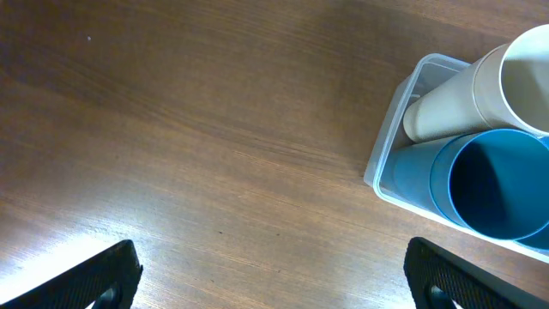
measured depth of the spot at (22, 91) (meters):
0.464
camera range to the spot at (515, 40) (meters):
0.216
camera range to the spot at (163, 210) (meters):
0.447
direct distance the spot at (163, 210)–the spot at (56, 158) (meters):
0.204
camera range to the spot at (322, 173) (meters):
0.433
